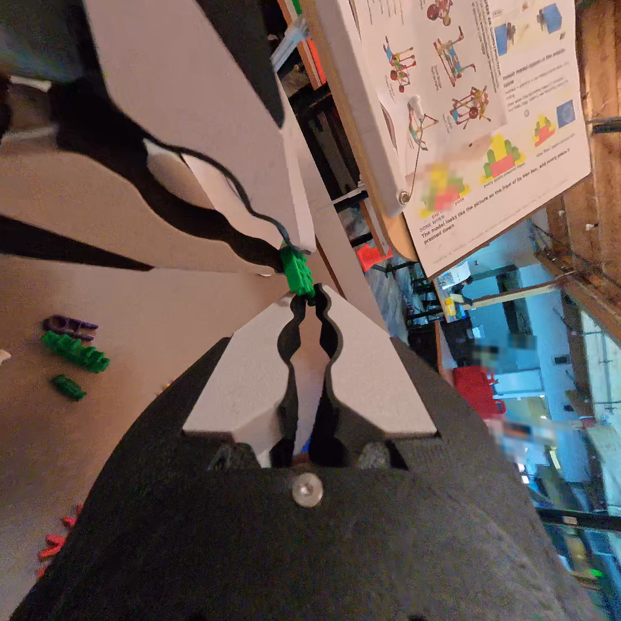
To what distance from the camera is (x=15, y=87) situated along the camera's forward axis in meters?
0.063

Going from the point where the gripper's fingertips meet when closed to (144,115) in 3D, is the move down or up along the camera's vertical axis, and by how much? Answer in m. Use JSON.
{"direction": "up", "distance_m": 0.029}

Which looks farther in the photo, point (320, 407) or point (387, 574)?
point (320, 407)

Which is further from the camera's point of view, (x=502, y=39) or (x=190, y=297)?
(x=502, y=39)

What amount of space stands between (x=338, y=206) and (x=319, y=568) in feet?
5.082

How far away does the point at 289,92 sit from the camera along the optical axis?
7.520 ft

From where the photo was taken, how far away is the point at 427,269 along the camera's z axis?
279 mm

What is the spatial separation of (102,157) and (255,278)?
0.814 ft

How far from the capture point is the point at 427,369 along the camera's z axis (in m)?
0.081

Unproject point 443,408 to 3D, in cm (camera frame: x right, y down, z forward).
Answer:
(3.5, 2.6, 7.0)

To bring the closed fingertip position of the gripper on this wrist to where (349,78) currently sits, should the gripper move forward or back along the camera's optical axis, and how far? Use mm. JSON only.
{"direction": "forward", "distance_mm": 56}

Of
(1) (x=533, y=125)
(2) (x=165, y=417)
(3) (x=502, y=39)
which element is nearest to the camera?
(2) (x=165, y=417)

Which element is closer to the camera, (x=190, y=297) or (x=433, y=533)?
(x=433, y=533)

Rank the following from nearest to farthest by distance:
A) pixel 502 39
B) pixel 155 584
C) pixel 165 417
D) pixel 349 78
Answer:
1. pixel 155 584
2. pixel 165 417
3. pixel 349 78
4. pixel 502 39

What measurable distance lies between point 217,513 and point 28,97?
105 mm

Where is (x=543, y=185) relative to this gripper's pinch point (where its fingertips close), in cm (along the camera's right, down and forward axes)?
(27.8, -13.4, 15.9)

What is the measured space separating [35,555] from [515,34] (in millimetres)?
542

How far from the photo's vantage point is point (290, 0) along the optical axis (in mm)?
1313

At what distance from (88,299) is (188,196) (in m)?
0.122

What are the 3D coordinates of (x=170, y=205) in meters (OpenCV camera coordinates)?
(-0.045, -0.034, 0.084)

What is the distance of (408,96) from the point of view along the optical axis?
0.778 feet

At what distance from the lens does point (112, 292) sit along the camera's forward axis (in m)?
0.181

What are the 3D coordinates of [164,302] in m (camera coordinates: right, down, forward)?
(-0.118, -0.006, 0.210)

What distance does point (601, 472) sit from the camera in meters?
4.798

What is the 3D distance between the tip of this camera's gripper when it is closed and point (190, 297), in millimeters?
133

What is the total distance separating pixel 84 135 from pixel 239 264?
0.177 feet

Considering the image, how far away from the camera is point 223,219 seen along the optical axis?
0.099 metres
